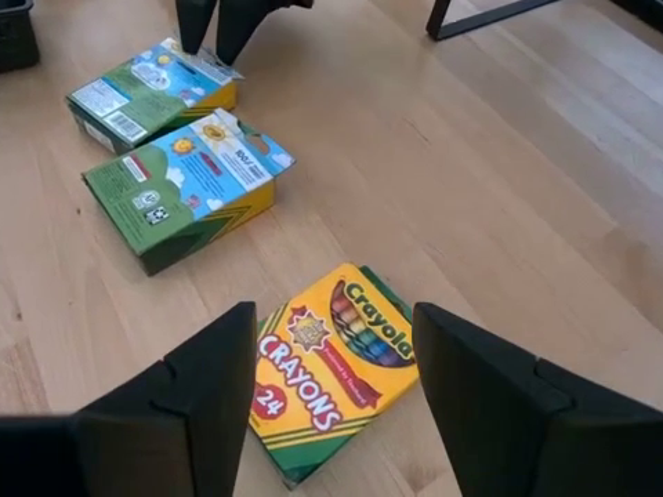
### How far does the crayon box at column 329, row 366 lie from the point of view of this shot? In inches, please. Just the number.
9.0

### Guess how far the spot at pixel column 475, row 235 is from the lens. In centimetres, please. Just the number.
31.2

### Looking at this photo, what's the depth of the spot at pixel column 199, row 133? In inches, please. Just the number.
11.5

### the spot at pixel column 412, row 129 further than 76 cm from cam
no

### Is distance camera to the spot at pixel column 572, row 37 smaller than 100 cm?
yes

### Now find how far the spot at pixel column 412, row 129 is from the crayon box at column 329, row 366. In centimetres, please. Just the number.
21.2

